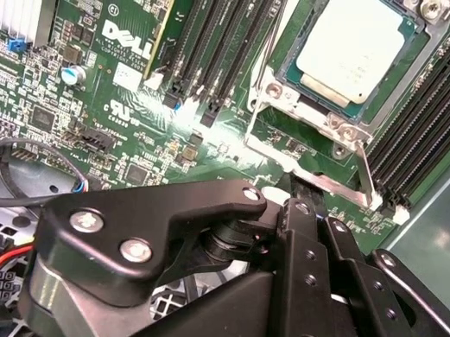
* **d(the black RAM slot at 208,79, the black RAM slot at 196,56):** 0.5 inches
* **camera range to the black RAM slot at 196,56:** 6.8 inches
